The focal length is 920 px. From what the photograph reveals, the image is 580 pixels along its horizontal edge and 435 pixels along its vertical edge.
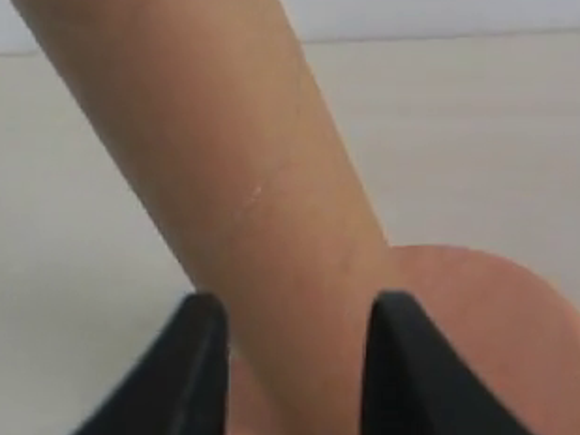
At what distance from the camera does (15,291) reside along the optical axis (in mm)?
425

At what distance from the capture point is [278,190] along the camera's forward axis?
0.197 m

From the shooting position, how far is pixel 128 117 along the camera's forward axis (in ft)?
0.593

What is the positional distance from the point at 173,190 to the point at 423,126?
0.221 metres

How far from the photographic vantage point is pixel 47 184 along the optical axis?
19.08 inches

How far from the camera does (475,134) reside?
0.379 metres

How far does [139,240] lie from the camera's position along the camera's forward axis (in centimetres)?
41.7

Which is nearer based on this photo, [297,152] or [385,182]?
[297,152]

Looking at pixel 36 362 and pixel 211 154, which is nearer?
pixel 211 154

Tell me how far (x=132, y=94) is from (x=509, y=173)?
0.212 meters

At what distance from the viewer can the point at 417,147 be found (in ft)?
1.271

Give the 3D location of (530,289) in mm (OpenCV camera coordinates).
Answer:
(72, 21, 282)

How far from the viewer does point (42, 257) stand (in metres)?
0.437

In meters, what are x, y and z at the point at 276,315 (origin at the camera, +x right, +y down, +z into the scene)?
(-0.003, 0.023, 0.218)

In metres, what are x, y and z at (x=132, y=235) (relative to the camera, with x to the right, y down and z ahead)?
(-0.071, 0.008, 0.423)

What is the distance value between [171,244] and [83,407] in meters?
0.161

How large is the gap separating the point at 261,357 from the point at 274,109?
0.070m

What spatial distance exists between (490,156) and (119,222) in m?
0.175

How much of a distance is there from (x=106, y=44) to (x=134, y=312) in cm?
22.8

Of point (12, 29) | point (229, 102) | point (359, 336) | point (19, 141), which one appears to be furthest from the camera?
point (12, 29)

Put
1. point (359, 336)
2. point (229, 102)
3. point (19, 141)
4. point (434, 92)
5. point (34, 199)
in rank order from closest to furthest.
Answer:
point (229, 102)
point (359, 336)
point (434, 92)
point (34, 199)
point (19, 141)

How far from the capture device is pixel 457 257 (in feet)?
0.995

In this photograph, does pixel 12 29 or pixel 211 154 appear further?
pixel 12 29
